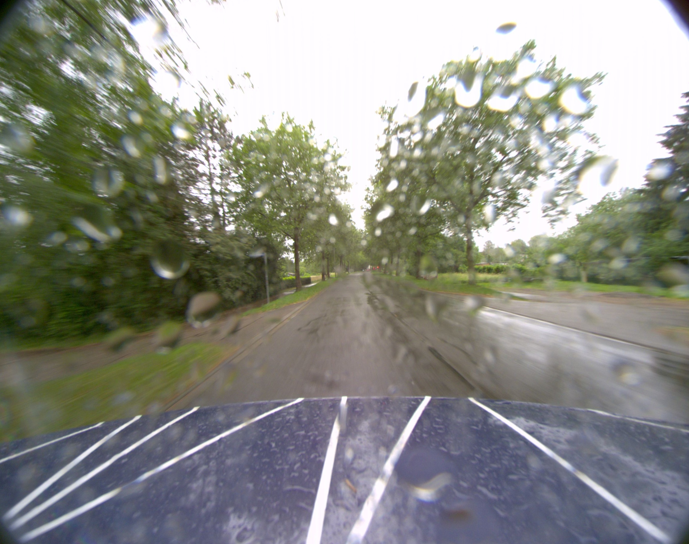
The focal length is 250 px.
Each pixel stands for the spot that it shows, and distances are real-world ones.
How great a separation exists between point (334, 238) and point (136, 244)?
25.3m

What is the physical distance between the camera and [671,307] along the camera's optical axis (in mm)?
11851

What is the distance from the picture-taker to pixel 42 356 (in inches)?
412

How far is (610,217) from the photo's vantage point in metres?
33.0

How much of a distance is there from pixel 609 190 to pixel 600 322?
7051 cm

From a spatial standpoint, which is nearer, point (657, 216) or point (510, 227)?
point (510, 227)

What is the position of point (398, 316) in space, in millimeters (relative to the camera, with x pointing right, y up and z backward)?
(1872, -1534, -8561)

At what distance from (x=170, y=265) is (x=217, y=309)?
569cm

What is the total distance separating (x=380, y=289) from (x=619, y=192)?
65562mm

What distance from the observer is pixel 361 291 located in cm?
1844

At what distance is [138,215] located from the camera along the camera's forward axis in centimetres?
1341

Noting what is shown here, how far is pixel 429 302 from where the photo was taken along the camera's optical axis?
11719 mm

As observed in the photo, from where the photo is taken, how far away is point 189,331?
11.6 metres

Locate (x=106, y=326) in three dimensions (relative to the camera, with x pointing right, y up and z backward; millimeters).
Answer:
(-12306, -2830, -12815)

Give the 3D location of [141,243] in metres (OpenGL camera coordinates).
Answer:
(-10.70, 1.48, -13.05)

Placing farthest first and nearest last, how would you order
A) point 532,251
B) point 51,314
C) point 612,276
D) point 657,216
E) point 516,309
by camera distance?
point 532,251, point 657,216, point 612,276, point 51,314, point 516,309

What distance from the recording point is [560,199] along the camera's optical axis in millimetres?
17051

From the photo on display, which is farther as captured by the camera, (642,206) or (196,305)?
(642,206)

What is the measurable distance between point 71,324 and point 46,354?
62.6 inches

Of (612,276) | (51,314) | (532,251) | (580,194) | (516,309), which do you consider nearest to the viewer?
(516,309)

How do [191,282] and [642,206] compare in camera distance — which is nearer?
[191,282]

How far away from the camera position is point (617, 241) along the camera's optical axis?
32158 mm

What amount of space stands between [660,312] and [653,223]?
27858 millimetres
